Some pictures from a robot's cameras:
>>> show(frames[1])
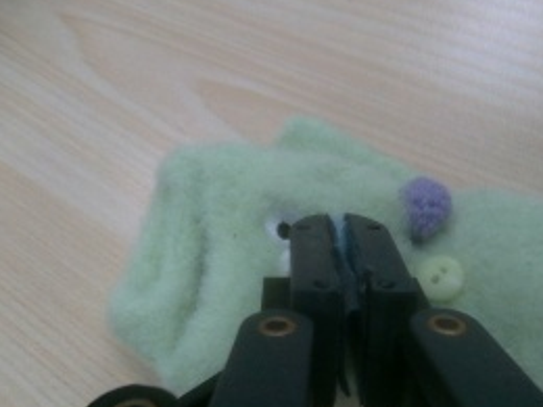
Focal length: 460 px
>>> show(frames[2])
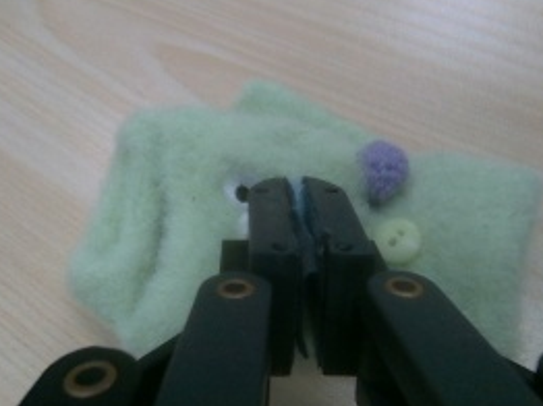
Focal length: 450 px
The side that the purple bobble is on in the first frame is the right.
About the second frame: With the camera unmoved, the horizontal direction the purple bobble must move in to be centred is left.
